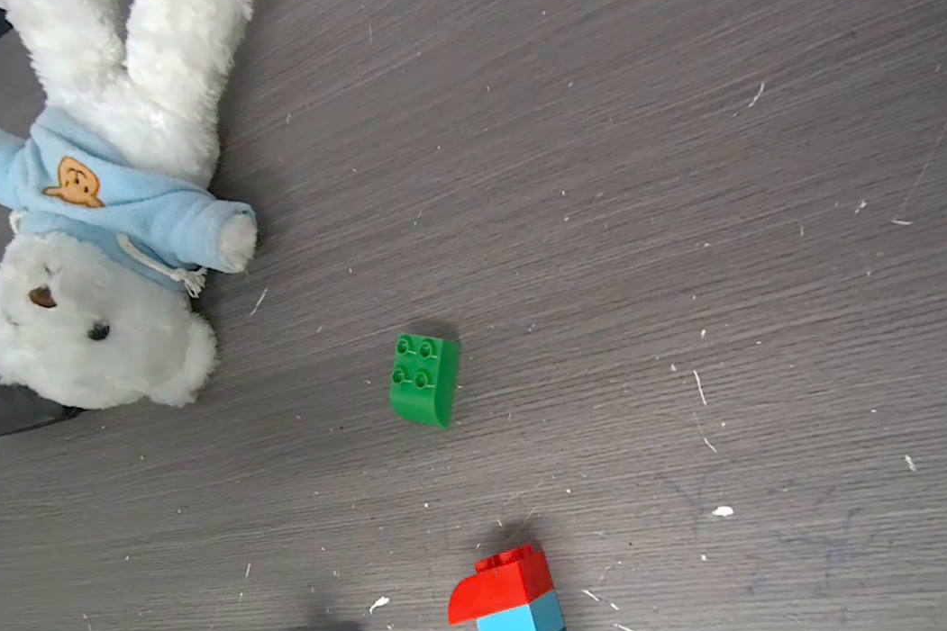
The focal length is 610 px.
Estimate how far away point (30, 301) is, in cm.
37.2
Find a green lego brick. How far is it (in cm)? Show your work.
Pixel: (428, 359)
Opposite edges: (417, 421), (430, 336)
Size in the image = sqrt((430 - 417)**2 + (421 - 336)**2) = 86 px
True size ~ 4.6 cm
Depth = focal length * true size / size in the image = 610 * 4.6 / 86 = 32.6 cm
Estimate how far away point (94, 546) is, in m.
0.50
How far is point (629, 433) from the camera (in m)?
0.31
